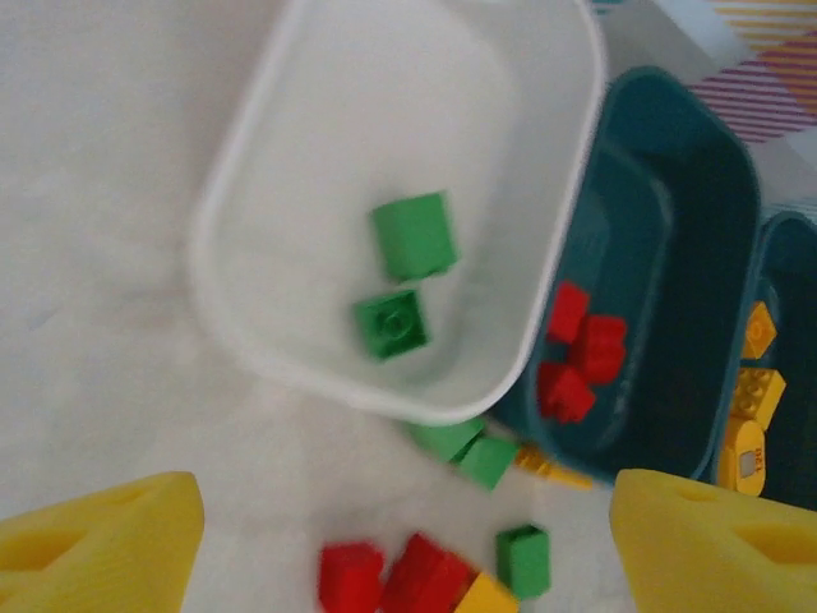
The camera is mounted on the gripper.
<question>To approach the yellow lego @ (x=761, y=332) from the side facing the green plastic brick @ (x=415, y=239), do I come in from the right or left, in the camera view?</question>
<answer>left</answer>
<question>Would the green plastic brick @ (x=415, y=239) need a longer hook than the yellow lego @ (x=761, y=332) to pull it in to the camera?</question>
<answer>no</answer>
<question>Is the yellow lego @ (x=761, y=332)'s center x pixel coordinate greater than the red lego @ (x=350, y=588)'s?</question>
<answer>yes</answer>
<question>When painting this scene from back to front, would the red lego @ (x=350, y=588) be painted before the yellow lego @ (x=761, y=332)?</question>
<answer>no</answer>
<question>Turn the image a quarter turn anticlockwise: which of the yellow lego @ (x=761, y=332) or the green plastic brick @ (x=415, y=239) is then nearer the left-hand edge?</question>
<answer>the green plastic brick</answer>
